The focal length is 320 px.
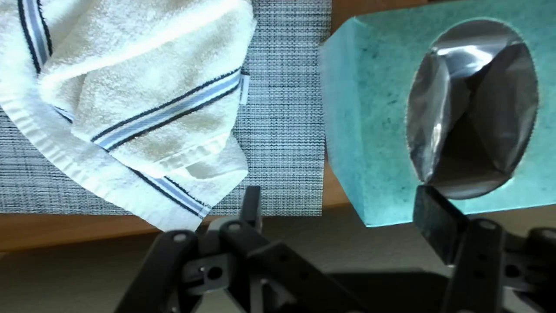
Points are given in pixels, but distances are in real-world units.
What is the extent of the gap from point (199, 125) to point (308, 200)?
0.428 ft

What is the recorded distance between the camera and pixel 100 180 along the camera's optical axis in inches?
11.56

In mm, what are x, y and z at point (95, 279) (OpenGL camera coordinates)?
(-199, -130, -342)

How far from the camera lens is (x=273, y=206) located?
1.061 feet

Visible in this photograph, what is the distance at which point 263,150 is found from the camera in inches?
12.07

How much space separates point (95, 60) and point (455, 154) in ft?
0.879

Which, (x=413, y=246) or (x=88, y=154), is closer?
(x=88, y=154)

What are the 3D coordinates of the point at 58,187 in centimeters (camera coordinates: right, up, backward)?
(-21.8, -2.8, -31.3)

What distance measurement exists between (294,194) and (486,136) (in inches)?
7.08

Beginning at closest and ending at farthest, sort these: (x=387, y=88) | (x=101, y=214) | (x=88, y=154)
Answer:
(x=387, y=88), (x=88, y=154), (x=101, y=214)

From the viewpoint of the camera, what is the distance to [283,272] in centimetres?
8.7

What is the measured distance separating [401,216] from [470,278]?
10.1 centimetres

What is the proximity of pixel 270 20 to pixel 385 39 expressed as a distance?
0.148 metres

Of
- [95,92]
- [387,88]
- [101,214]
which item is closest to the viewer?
[387,88]

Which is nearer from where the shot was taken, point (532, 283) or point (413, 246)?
point (532, 283)

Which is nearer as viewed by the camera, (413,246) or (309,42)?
(309,42)

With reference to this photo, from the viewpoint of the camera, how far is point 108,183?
296 mm

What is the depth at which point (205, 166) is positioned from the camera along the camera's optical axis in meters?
0.283

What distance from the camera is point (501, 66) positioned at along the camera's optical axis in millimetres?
163

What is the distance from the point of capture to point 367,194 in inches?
7.10

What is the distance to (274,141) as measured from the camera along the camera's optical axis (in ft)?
0.999

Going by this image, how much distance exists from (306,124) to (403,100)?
5.63 inches

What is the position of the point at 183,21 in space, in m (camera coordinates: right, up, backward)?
(-0.073, 0.103, -0.238)
